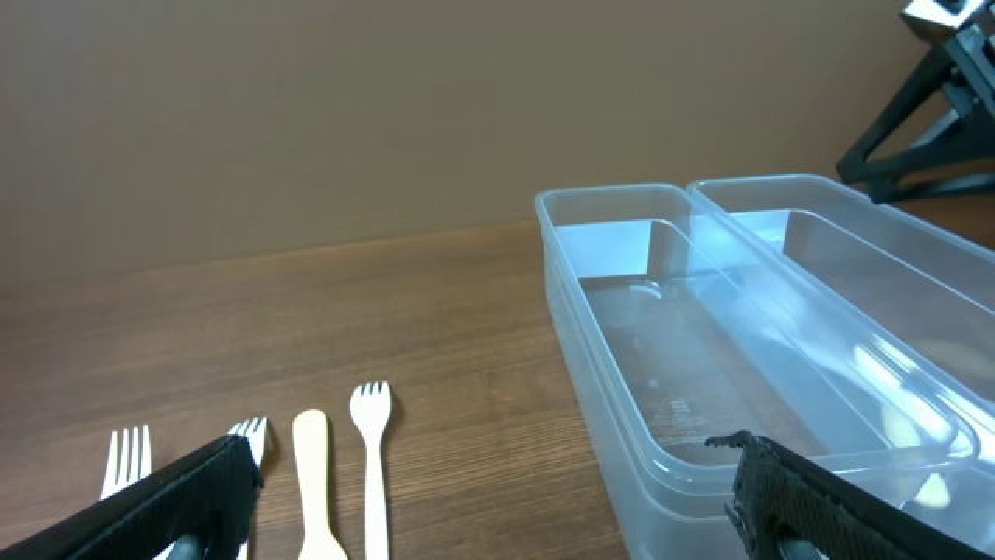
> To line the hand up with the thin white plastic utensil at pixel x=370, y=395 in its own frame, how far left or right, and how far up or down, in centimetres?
9 cm left, 16 cm down
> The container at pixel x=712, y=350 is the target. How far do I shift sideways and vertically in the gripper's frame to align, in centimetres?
17 cm right, 15 cm down
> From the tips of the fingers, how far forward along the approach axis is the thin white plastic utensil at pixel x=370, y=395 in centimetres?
22 cm
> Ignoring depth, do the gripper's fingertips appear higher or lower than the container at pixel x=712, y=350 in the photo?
lower
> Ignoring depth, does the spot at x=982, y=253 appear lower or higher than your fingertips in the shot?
higher
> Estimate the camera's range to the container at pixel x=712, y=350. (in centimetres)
40 cm
